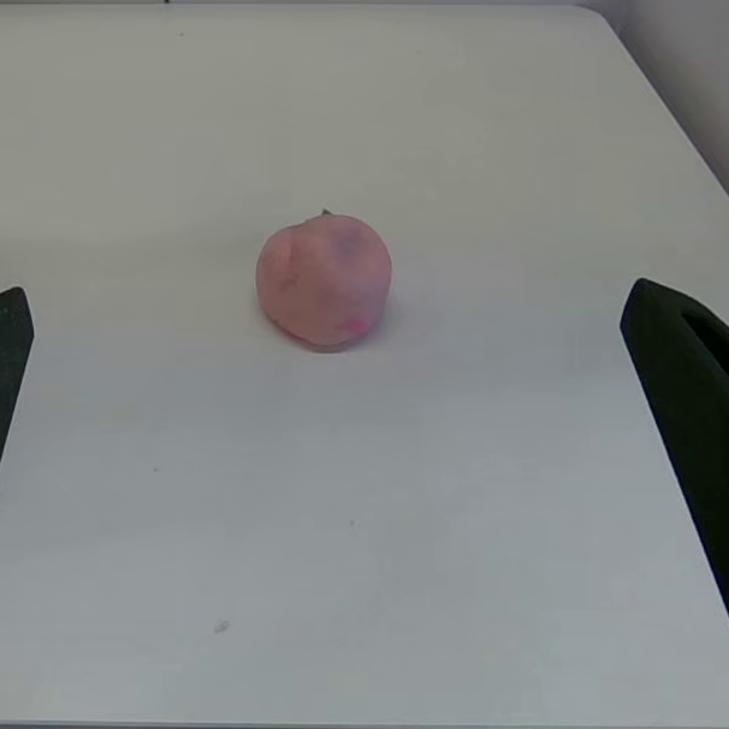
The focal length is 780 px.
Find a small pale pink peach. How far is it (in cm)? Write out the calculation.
Location: (321, 279)
Endpoints: (310, 348), (334, 215)
Size in the image = sqrt((334 - 310)**2 + (348 - 215)**2) = 135 px
Actual size ~ 6.7 cm
Depth = focal length * actual size / size in the image = 780 * 6.7 / 135 = 38.7 cm
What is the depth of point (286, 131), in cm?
54.3
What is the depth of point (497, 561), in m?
0.308
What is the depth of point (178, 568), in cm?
31.0
